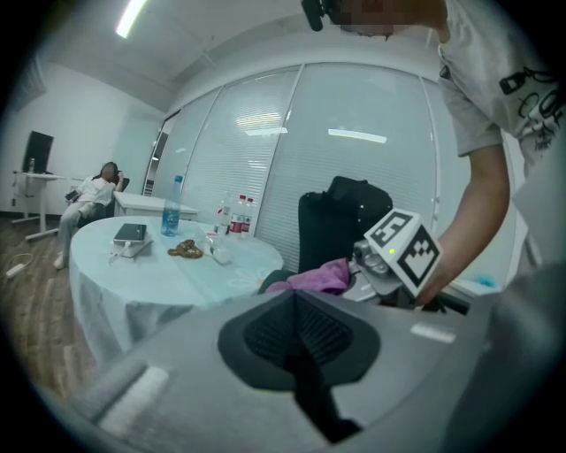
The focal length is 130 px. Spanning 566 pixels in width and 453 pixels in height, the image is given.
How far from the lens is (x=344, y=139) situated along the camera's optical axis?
759 mm

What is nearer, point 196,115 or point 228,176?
point 228,176

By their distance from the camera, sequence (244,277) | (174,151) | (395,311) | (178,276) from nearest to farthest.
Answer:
(395,311) → (178,276) → (244,277) → (174,151)

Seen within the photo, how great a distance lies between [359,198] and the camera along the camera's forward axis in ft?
1.851

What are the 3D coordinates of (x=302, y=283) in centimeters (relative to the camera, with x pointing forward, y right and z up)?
(16.9, 2.0, -7.9)

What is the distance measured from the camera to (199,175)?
47.00 inches

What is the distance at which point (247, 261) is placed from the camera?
42.1 cm

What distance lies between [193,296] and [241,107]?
1.607 m

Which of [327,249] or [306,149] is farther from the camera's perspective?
[306,149]

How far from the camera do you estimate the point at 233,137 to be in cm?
106.0

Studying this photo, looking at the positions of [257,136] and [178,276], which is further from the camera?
[257,136]

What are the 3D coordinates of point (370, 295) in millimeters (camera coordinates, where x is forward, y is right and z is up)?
(126, 93, -80)

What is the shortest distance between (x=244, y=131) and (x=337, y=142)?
80.7cm

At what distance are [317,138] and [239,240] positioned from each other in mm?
826

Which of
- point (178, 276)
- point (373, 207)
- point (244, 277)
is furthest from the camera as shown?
point (373, 207)

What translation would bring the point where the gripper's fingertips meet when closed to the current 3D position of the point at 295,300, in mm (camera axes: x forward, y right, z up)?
(-10, -1, -8)

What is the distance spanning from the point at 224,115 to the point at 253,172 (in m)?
0.918

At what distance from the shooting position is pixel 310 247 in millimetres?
577

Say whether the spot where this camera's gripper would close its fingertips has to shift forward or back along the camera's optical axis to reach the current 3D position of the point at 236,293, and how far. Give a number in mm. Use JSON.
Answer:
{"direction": "forward", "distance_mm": 137}

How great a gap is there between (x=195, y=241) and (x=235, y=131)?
1.152m

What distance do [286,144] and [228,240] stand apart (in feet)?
2.516

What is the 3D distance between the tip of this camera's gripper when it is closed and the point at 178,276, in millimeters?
274

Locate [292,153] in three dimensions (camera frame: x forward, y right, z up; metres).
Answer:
(0.872, 0.032, 0.499)

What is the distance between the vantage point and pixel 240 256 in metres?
0.449

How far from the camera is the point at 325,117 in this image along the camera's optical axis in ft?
2.626

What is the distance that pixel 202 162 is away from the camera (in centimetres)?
118.9

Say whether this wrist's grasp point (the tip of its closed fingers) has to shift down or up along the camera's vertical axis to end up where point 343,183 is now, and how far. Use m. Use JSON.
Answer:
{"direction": "up", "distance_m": 0.244}
